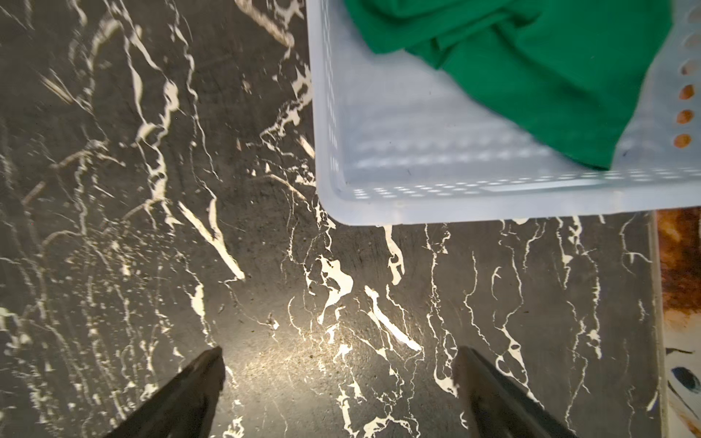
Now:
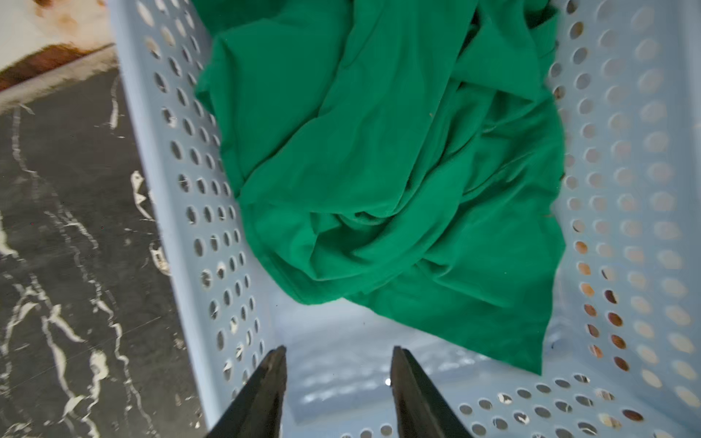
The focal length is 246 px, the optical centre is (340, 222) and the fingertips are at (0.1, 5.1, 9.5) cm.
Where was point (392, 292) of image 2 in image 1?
[466, 57]
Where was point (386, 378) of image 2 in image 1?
[442, 156]
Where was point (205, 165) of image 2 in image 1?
out of view
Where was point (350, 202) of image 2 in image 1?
out of view
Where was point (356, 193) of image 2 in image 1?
out of view
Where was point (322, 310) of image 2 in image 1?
[389, 70]
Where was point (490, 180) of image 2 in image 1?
out of view
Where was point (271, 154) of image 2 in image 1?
out of view
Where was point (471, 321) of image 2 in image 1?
[544, 107]
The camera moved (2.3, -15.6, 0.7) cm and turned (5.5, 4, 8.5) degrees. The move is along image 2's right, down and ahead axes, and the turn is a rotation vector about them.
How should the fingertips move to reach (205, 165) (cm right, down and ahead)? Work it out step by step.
Same point in image 1: out of view, so can't triangulate
Depth ≈ 13.6 cm
Right of the camera ≈ -7.5 cm
Down from the camera ≈ -2.9 cm
From the fingertips = (right, down, depth) − fingertips = (-7.5, -2.9, 13.6) − (0.1, 5.1, 9.5) = (-7.6, -8.0, 4.1) cm
Between the fingers? no
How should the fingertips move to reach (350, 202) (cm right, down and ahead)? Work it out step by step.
Same point in image 1: out of view, so can't triangulate
Depth ≈ 14.7 cm
Right of the camera = (x − centre x) × depth / focal length = (350 − 340) × 14.7 / 246 = 0.6 cm
Down from the camera = (y − centre y) × depth / focal length = (202 − 222) × 14.7 / 246 = -1.2 cm
From the fingertips = (right, down, depth) − fingertips = (0.6, -1.2, 14.7) − (0.1, 5.1, 9.5) = (0.5, -6.3, 5.2) cm
Between the fingers? no
